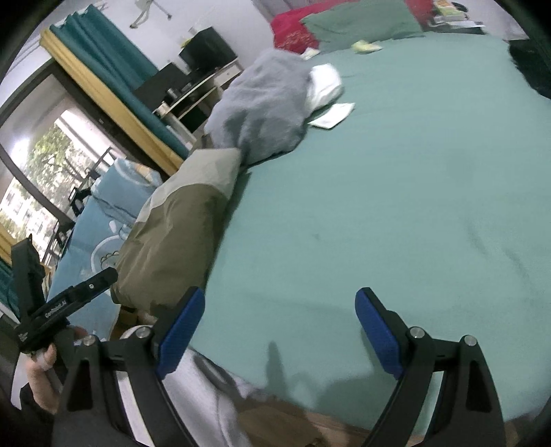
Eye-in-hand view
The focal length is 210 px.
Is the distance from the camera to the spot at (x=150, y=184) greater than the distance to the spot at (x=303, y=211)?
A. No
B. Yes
B
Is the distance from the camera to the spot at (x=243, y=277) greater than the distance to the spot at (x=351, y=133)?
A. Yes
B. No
B
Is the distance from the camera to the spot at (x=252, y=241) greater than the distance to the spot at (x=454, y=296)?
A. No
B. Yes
B
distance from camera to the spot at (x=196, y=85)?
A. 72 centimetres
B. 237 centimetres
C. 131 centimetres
C
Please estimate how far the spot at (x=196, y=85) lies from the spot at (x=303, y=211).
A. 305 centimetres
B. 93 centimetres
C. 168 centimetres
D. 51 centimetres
C
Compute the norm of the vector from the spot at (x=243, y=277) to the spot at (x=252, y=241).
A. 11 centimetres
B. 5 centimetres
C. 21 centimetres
B
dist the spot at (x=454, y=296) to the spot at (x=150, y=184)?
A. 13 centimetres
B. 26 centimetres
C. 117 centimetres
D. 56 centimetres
C
